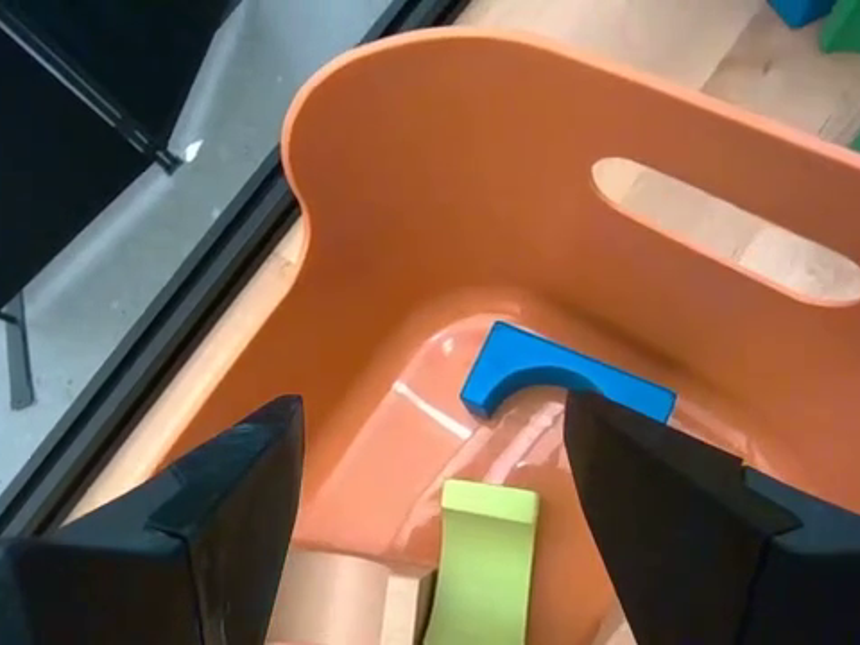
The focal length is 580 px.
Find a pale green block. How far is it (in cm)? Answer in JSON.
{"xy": [479, 615], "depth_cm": 17.7}
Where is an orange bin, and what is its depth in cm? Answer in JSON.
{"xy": [455, 124], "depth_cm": 14.4}
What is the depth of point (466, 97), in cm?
13.6
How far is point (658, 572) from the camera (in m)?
0.075
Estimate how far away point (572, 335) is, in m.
0.209
